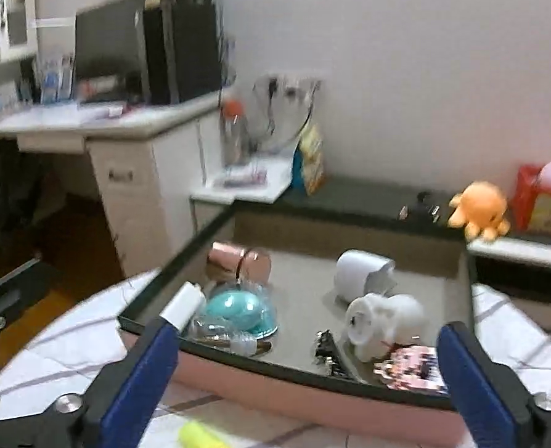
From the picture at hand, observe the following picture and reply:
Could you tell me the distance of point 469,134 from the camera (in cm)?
116.9

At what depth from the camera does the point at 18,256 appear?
1754mm

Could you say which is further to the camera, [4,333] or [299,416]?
[4,333]

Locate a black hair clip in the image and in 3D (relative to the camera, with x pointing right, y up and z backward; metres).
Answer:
(330, 348), at (0.046, -0.105, -0.307)

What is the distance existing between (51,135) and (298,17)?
3.331 feet

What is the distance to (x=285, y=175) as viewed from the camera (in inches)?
53.09

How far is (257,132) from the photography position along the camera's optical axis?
1.496 metres

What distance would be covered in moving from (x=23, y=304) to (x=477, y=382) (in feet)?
0.545

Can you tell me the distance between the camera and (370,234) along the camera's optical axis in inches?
16.45

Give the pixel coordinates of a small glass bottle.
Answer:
[228, 338]

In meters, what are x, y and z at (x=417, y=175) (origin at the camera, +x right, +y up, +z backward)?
(0.519, 0.178, -1.320)

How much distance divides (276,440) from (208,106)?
1221 mm

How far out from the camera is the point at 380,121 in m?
1.289

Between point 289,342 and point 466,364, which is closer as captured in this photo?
point 466,364

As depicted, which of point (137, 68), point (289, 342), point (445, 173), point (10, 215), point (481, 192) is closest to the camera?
point (289, 342)

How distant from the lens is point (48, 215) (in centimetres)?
217.7

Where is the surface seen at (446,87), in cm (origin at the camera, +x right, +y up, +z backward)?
(57.1, 46.6, -113.3)

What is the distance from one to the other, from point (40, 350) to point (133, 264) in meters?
1.107

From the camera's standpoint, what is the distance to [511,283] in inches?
38.37
